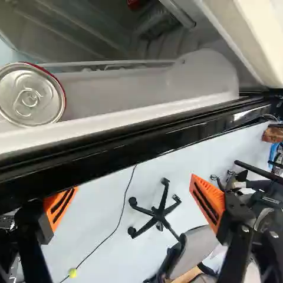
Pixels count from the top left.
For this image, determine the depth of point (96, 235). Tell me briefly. Somewhere near 1.2 metres.
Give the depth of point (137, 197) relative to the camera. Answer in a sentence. I'd estimate 1.3 metres.
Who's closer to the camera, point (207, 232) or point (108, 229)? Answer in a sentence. Point (207, 232) is nearer.
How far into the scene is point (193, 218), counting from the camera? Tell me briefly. Depth: 2.0 metres.
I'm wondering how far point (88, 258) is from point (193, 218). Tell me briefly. roughly 1.5 metres
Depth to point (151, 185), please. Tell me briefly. 1.3 metres, roughly.
